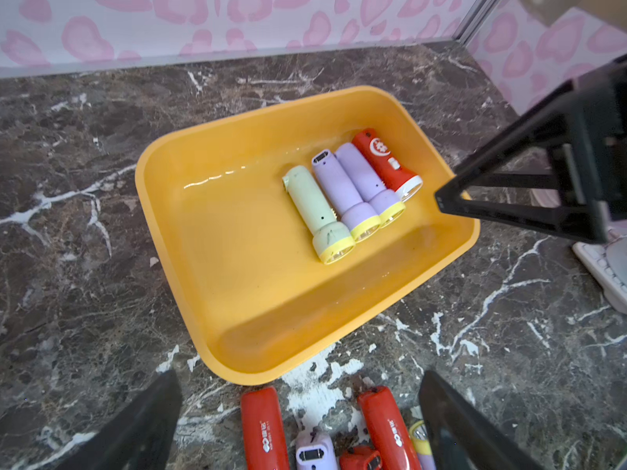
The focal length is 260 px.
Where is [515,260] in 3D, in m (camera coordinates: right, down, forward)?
(0.312, 0.037, 0.427)

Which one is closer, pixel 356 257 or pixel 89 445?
pixel 89 445

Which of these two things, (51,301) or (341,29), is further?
(341,29)

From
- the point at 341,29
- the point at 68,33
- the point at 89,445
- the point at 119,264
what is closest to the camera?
the point at 89,445

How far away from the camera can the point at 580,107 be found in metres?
0.117

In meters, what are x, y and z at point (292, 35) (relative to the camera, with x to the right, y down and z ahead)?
(-0.041, -0.347, 0.487)

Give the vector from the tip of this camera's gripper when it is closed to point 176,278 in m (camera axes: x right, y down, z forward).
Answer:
(-0.112, -0.015, 0.123)

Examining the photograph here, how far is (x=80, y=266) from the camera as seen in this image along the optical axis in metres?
0.264

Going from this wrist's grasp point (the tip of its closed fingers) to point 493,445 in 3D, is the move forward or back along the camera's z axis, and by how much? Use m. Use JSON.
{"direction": "back", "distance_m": 0.031}

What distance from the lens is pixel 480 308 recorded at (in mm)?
376

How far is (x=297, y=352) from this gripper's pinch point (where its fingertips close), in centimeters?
14.3

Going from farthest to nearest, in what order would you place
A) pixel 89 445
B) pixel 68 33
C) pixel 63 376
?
1. pixel 68 33
2. pixel 63 376
3. pixel 89 445

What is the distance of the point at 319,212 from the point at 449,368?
23.7 centimetres

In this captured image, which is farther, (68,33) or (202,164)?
(68,33)

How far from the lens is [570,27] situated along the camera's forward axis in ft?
1.730

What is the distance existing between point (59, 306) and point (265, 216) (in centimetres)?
22.5

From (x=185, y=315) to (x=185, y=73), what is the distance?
0.361 metres

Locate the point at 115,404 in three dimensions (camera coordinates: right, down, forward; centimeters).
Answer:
(-18.2, 14.5, 23.3)

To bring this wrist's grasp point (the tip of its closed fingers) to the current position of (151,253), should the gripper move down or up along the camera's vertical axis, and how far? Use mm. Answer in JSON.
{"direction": "up", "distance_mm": 31}

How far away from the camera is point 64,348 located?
9.30 inches

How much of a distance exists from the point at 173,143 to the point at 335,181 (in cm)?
19.2

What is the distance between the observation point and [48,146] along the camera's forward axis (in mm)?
300

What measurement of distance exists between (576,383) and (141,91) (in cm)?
70.5

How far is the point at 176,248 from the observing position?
28.7 cm

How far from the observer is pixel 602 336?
0.415 meters

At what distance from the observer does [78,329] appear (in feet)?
0.802

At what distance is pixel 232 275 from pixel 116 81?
0.317 meters
